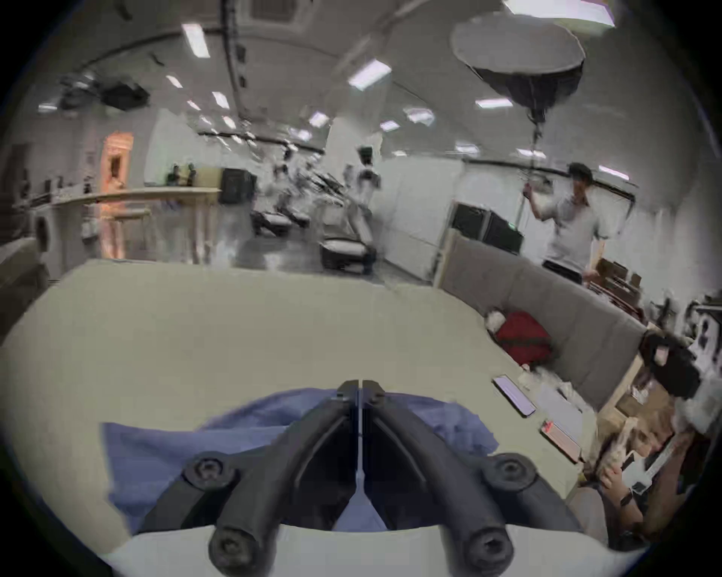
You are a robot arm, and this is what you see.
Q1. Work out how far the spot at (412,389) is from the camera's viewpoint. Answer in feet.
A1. roughly 1.5 ft

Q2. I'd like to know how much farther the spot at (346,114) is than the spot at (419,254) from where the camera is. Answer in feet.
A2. roughly 5.3 ft

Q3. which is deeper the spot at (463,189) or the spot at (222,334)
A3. the spot at (463,189)

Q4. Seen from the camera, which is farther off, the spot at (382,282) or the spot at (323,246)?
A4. the spot at (323,246)

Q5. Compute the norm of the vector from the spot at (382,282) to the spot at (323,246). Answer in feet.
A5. roughly 5.1 ft

